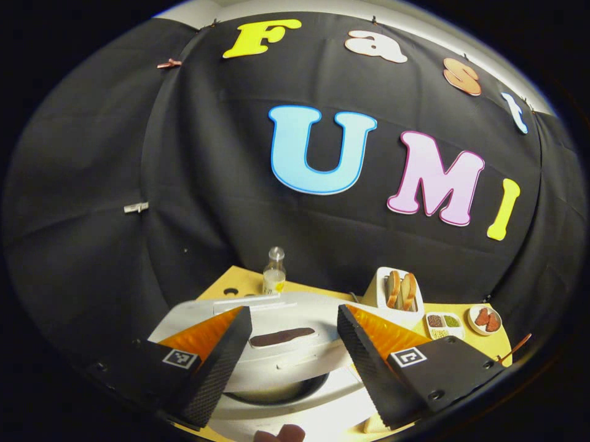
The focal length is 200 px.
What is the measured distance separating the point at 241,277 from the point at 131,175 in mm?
614

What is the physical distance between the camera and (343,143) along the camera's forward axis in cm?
52.2

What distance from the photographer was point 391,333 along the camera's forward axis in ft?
0.302

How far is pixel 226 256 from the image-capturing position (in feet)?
2.407

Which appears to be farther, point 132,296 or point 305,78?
point 132,296

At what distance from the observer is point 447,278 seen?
1.881 feet

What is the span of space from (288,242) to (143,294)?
739mm

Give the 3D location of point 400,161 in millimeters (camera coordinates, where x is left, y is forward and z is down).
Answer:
(-321, 513, -207)

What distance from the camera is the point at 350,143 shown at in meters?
0.522

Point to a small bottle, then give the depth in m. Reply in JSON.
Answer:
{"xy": [275, 280], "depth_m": 0.491}

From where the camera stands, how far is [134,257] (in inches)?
23.92

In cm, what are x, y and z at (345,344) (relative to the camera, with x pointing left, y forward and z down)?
(-3.7, 11.2, 10.0)

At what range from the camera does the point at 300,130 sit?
1.739 feet

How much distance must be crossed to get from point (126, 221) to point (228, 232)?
1.423 ft

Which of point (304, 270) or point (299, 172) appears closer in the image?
point (299, 172)

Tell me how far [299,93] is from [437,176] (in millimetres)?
522

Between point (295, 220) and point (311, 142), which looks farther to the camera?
point (295, 220)

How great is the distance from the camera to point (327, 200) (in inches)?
22.82
